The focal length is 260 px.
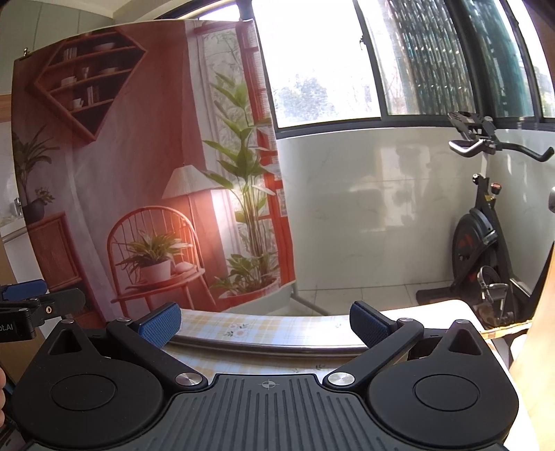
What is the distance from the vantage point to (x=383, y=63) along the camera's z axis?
3.942 ft

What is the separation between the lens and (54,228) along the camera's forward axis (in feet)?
2.627

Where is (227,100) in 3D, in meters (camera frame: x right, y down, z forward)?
(-0.178, -0.663, 1.071)

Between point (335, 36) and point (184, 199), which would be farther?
point (335, 36)

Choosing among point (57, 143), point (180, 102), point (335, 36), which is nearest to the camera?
point (57, 143)

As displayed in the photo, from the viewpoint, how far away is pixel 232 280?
4.200 ft

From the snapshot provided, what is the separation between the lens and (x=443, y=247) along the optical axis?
135.3cm

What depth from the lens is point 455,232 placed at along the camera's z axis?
1.192 meters

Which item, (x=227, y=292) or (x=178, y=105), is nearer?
(x=178, y=105)

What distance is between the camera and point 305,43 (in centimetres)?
127.7

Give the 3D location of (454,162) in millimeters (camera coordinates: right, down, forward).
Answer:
(1107, -467, 1164)

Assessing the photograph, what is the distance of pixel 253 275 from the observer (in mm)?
1324

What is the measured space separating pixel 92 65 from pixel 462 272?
2.012 m

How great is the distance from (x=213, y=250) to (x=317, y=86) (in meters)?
1.165

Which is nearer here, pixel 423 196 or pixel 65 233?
pixel 65 233

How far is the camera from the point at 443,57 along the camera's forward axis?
107.6cm

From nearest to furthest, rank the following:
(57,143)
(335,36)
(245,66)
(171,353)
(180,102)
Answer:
1. (171,353)
2. (57,143)
3. (180,102)
4. (245,66)
5. (335,36)

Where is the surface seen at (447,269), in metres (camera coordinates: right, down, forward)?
(1.183, 0.172, 1.373)

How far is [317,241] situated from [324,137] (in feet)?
2.043

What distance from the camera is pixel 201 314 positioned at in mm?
759

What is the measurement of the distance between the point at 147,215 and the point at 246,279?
23.04 inches

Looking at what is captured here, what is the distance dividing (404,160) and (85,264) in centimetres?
169.1

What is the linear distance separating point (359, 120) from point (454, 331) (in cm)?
159.6
